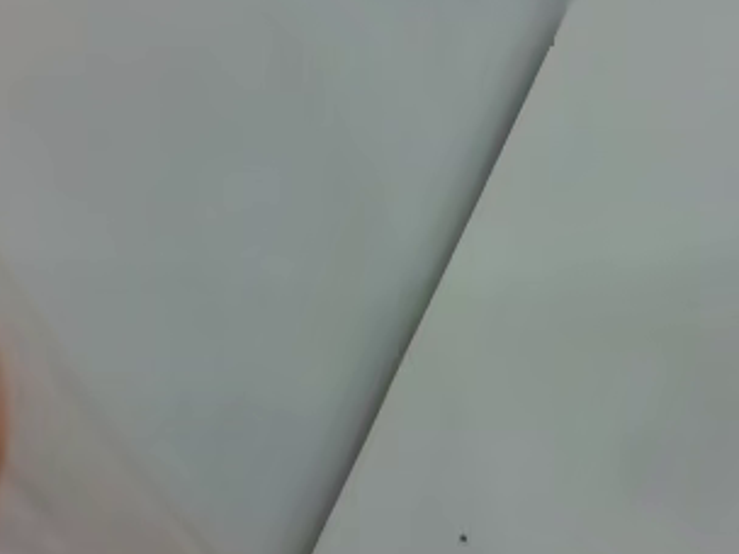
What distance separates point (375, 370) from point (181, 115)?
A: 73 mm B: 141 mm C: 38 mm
B: 141 mm
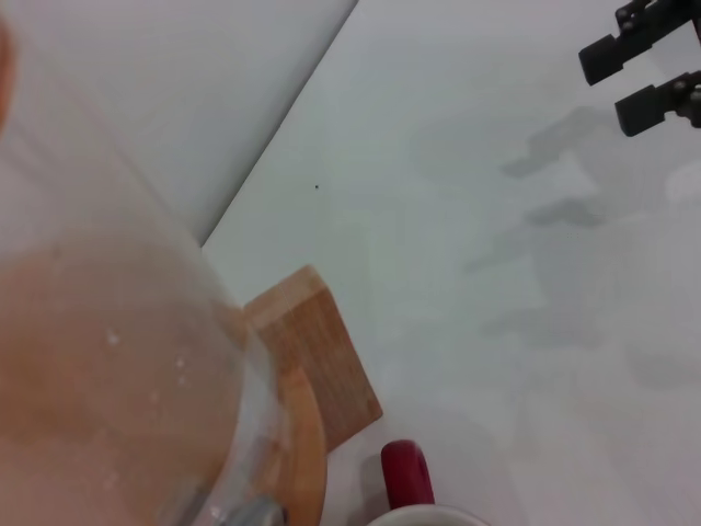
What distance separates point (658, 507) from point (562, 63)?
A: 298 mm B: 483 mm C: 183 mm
A: 298 mm
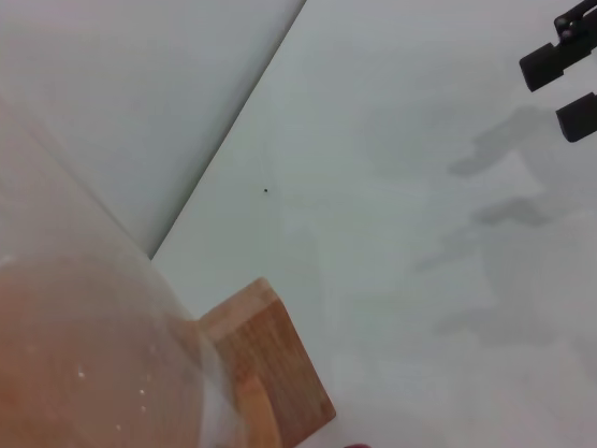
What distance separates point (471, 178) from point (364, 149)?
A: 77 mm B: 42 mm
A: 77 mm
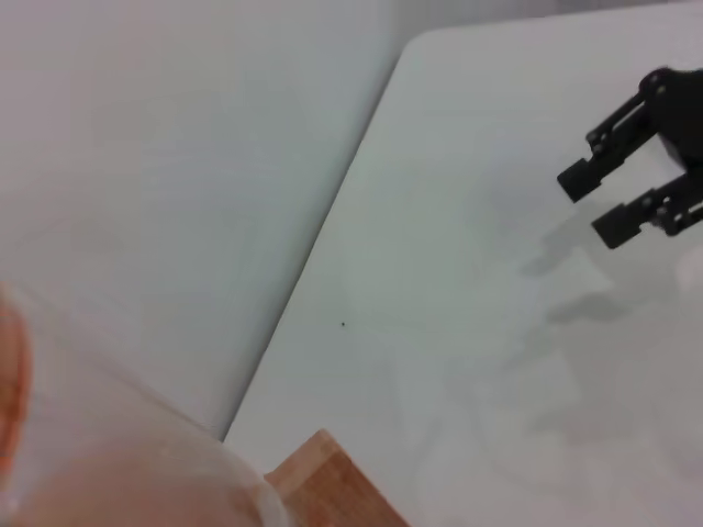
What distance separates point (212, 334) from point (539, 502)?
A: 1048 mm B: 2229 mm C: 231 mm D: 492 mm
C: 231 mm
